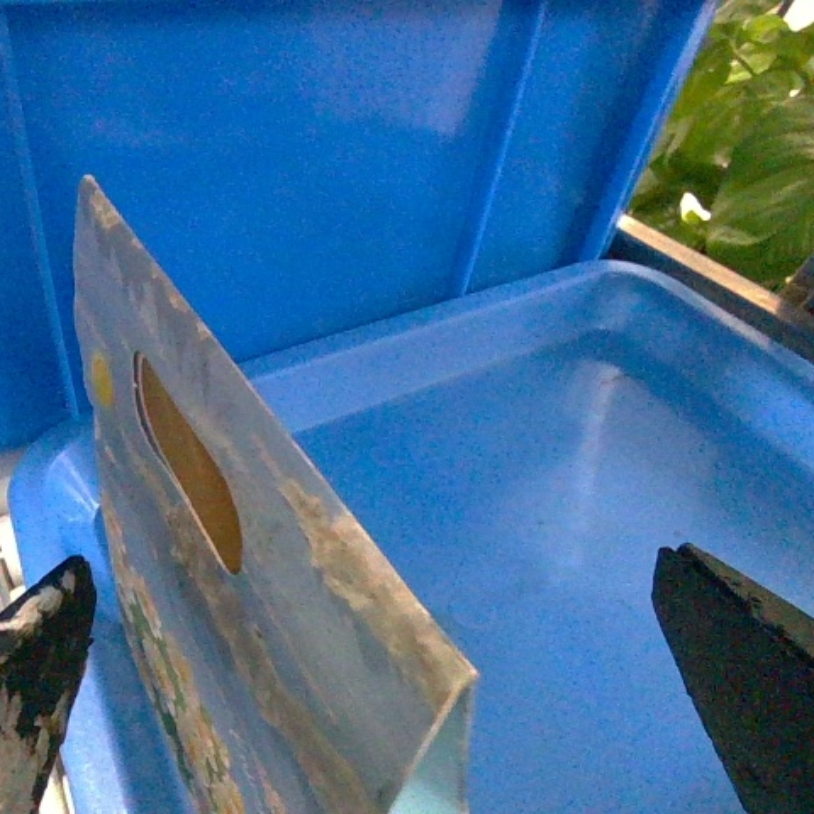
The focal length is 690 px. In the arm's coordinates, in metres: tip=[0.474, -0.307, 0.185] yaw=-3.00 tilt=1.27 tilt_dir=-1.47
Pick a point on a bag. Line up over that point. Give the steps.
Bag: at (275, 577)
Where the gripper would land: (310, 800)
Gap right in the picture ~ -0.016 m
Gap up in the picture ~ -0.005 m, ignoring height (the point only appears above the landing spot because of the viewpoint)
Picture right, in the arm's axes = (cos(yaw), sin(yaw)) = (cos(-3.00), sin(-3.00)) = (-0.990, -0.141)
Picture up, in the arm's axes = (-sin(yaw), cos(yaw)) = (0.141, -0.990)
Move = gap right * picture right + gap up * picture up = -0.016 * (-0.990, -0.141) + (-0.005) * (0.141, -0.990) = (0.015, 0.007) m
Goal = tip + move = (0.474, -0.307) + (0.015, 0.007) = (0.489, -0.300) m
Length of the move = sqrt(0.015**2 + 0.007**2) = 0.017 m
Already lined up (within 0.02 m)? 0.017 < 0.02, so yes
